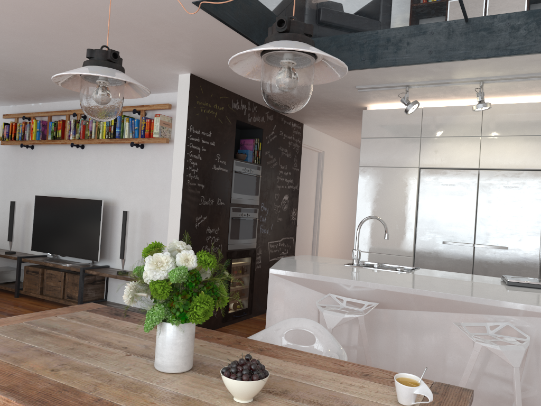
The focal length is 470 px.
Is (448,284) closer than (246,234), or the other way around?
(448,284)

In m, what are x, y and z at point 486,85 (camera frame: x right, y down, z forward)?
(1.89, -1.03, 4.10)

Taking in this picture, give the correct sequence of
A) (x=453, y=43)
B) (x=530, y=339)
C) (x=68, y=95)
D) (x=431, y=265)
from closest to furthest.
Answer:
(x=530, y=339), (x=453, y=43), (x=431, y=265), (x=68, y=95)

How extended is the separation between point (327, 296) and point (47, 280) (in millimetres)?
3928

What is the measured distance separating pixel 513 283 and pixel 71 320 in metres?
2.68

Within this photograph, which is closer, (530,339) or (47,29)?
(530,339)

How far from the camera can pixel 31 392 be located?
1340mm

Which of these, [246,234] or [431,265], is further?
[246,234]

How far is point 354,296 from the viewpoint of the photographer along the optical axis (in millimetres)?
3135

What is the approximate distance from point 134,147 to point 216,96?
131 cm

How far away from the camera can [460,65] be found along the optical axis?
11.9 ft

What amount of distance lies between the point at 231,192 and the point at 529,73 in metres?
2.95

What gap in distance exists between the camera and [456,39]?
3.49 meters

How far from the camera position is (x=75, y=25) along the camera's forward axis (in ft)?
10.9

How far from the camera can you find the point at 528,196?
4306 mm

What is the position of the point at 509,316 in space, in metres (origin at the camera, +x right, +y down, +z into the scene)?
(1.36, 0.64, 2.66)

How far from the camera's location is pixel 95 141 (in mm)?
5509

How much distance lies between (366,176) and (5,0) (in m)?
3.56

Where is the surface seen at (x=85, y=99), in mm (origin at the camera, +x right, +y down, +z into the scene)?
(-712, -399, 1801)

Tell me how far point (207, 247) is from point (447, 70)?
272 cm

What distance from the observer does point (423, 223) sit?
475cm

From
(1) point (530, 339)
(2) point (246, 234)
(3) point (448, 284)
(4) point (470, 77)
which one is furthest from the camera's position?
(2) point (246, 234)

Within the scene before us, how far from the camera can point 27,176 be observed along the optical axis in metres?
6.35
